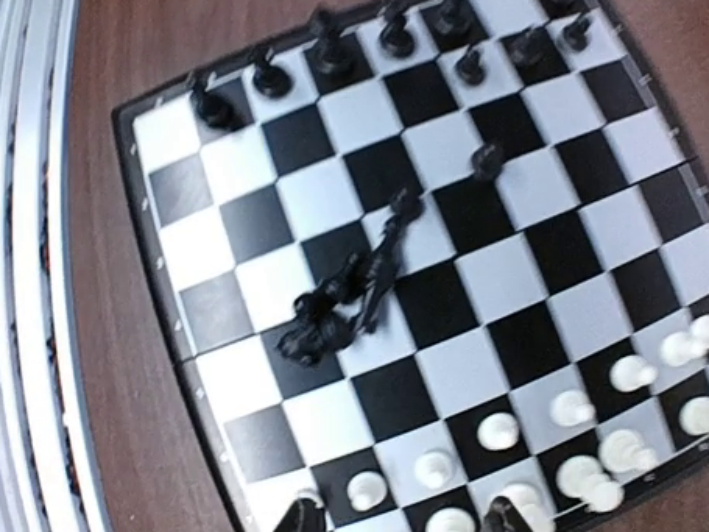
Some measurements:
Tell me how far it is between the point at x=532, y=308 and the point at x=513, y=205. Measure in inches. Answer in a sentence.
The vector from the point at x=532, y=308 to the point at x=513, y=205 has a length of 1.9 inches.
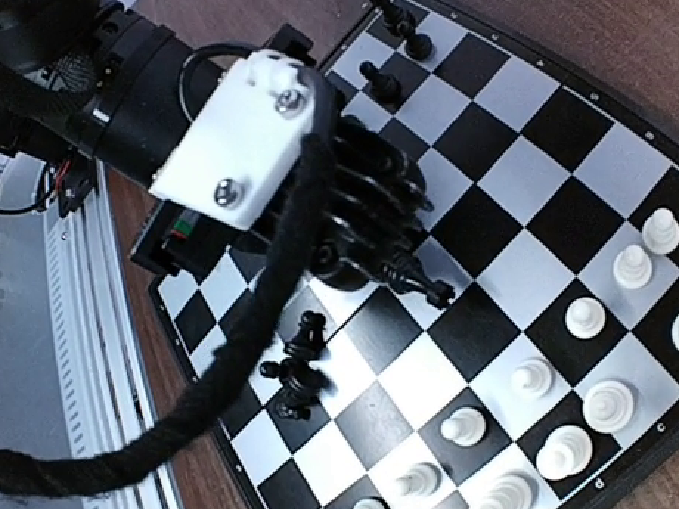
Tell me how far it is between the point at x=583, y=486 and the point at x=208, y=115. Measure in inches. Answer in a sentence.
The vector from the point at x=583, y=486 to the point at x=208, y=115 has a length of 7.3 inches.
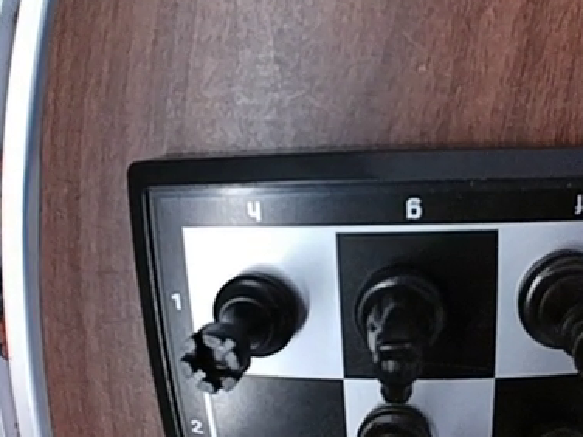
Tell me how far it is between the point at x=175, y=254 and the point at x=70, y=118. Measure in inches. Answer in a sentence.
The vector from the point at x=175, y=254 to the point at x=70, y=118 has a length of 2.1 inches.
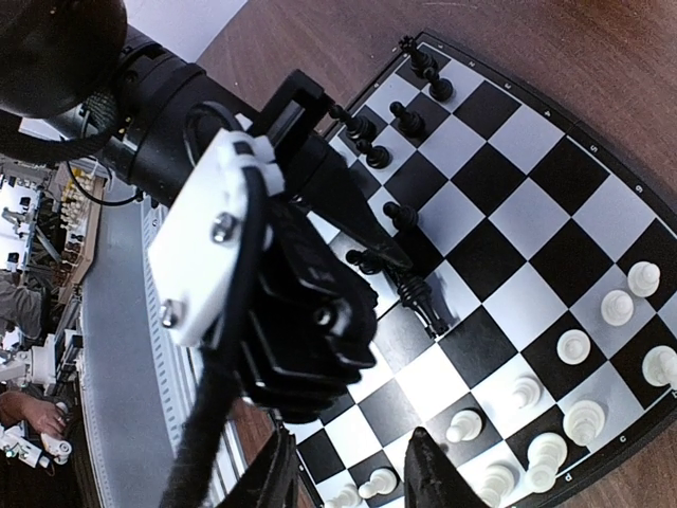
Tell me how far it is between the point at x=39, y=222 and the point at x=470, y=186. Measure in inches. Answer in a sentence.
The vector from the point at x=39, y=222 to the point at x=470, y=186 has a length of 159.0 inches.
